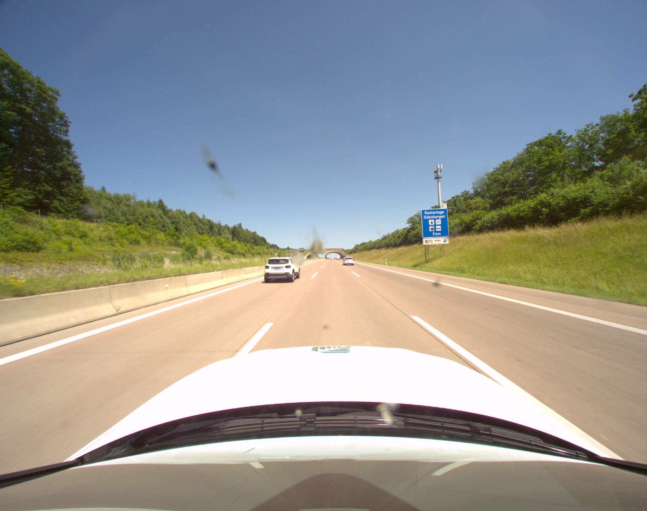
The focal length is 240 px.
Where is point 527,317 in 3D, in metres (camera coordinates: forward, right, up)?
(5.75, 4.74, -1.49)

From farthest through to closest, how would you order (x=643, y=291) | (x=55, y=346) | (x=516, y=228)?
(x=516, y=228) > (x=643, y=291) > (x=55, y=346)

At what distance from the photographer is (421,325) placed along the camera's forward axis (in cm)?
519

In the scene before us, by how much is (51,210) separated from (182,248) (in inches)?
905

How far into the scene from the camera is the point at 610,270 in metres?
11.5

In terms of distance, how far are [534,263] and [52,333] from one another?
69.6 feet

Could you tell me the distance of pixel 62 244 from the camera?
108 feet

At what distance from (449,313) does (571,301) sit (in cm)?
468

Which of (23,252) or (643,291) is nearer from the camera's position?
(643,291)

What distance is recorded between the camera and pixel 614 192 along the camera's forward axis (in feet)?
58.5

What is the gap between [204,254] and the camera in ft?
206

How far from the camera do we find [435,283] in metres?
12.8

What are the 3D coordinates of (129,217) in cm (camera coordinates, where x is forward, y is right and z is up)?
(6955, -5703, 1041)

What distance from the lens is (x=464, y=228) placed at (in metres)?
36.0

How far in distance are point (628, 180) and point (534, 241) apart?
9.63 meters

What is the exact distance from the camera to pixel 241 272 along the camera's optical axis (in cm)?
1676

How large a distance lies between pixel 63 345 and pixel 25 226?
47852 millimetres

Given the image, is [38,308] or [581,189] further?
[581,189]

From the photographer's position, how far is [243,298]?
9.19 meters

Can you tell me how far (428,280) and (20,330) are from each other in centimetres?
1539

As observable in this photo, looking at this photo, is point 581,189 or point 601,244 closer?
point 601,244

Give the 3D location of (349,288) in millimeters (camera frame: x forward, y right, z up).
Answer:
(11366, 998, -1612)

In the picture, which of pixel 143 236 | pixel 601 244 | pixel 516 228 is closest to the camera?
pixel 601 244
